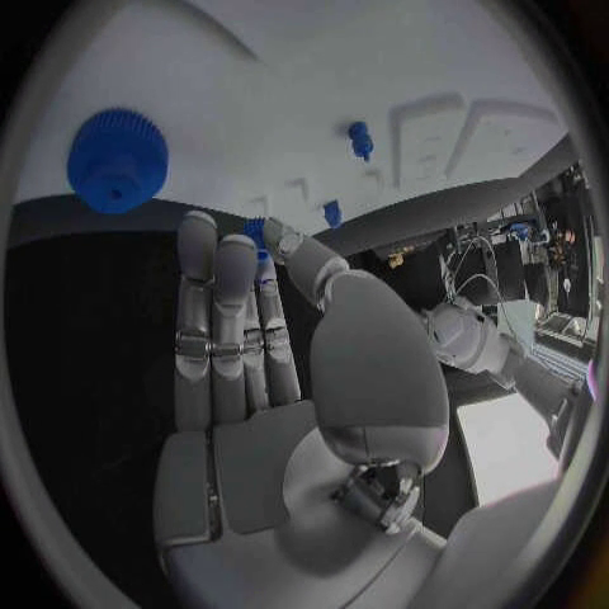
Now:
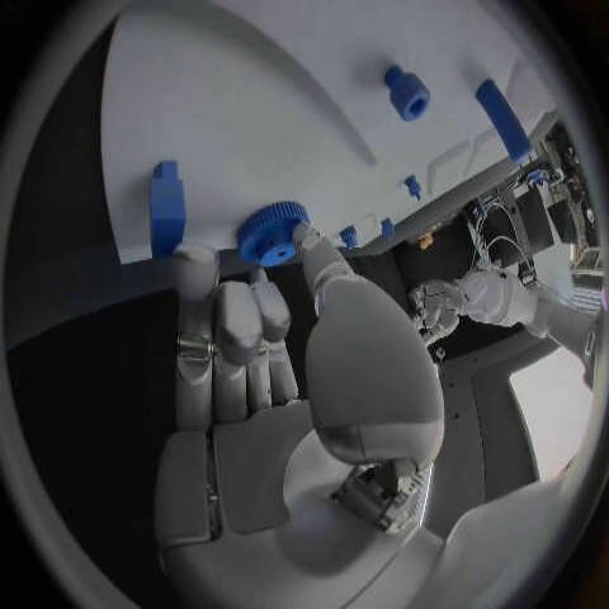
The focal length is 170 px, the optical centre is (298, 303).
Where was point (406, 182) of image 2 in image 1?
[351, 130]
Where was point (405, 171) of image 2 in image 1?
[342, 104]
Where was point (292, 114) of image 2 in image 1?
out of view
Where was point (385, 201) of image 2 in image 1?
[318, 161]
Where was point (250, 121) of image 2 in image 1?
out of view
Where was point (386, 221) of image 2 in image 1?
[331, 204]
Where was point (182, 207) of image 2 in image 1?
moved
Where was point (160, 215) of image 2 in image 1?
moved
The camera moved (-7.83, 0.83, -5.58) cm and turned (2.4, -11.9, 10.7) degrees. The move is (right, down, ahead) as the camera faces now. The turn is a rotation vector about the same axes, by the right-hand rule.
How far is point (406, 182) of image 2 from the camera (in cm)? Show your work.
In image 1: (351, 130)
Lens distortion: too large to triangulate
Estimated depth ~ 14.0 cm
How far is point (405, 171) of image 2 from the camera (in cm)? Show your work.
In image 1: (342, 104)
Lens distortion: too large to triangulate
Estimated depth ~ 12.4 cm
